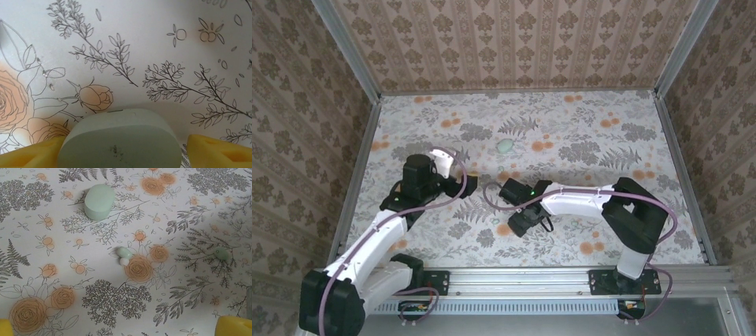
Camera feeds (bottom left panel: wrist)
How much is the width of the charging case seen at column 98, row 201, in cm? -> Approximately 4.1 centimeters
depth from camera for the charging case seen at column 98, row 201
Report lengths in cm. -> Approximately 30.7 centimeters
